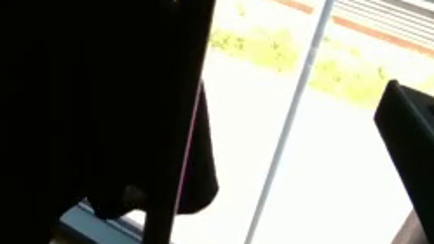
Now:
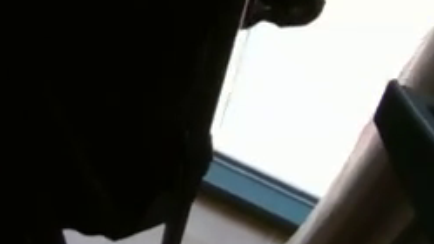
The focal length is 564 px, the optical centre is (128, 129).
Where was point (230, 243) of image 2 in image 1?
out of view
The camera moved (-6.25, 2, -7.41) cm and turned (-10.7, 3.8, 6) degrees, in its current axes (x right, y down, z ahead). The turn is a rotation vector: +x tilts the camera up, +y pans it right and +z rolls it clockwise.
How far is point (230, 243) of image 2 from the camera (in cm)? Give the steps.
Match in image 1: out of view, so can't triangulate
Estimated depth ≈ 140.4 cm
